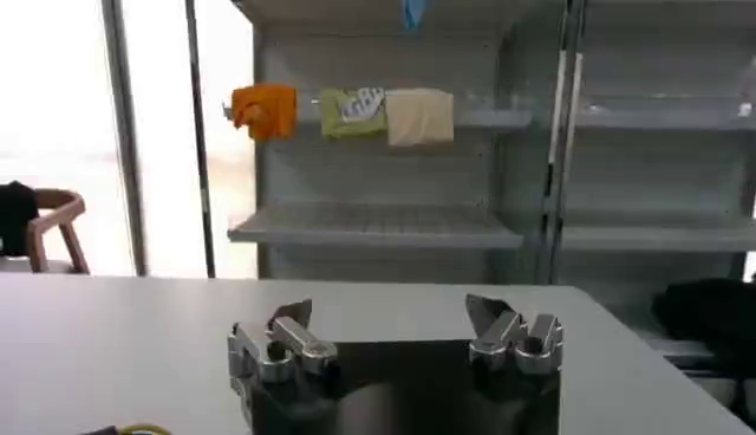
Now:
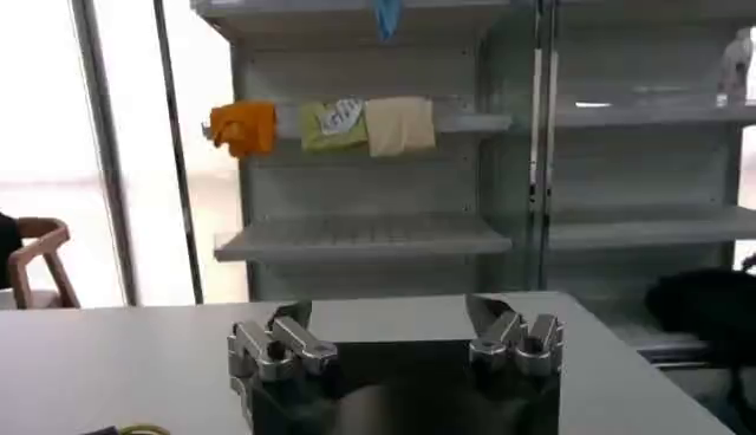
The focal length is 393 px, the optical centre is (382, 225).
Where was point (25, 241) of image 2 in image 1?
[41, 212]
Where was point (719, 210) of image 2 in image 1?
[733, 222]
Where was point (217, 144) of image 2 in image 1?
[237, 125]
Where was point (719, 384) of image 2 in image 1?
[726, 393]
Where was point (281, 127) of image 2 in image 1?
[301, 111]
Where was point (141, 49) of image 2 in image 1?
[164, 26]
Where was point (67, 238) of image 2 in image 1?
[83, 210]
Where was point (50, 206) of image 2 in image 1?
[67, 178]
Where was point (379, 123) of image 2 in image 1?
[399, 113]
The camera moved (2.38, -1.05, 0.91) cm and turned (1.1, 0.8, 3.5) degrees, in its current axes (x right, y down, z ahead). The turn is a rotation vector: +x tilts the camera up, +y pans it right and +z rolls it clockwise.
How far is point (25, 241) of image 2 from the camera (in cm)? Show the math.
Match in image 1: (41, 212)
Lens distortion: small
With the camera's turn undone = (41, 212) rotated by (-1.1, -0.8, -3.5) degrees = (31, 241)
Parallax in x = 31 - 25 = 6 px, too small to triangulate
Depth by eye ≈ 169.2 cm
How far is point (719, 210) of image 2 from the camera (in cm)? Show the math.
Match in image 1: (733, 222)
Lens distortion: small
With the camera's turn undone = (733, 222) rotated by (-1.1, -0.8, -3.5) degrees = (723, 209)
Parallax in x = 723 - 719 = 4 px, too small to triangulate
Depth by eye ≈ 143.4 cm
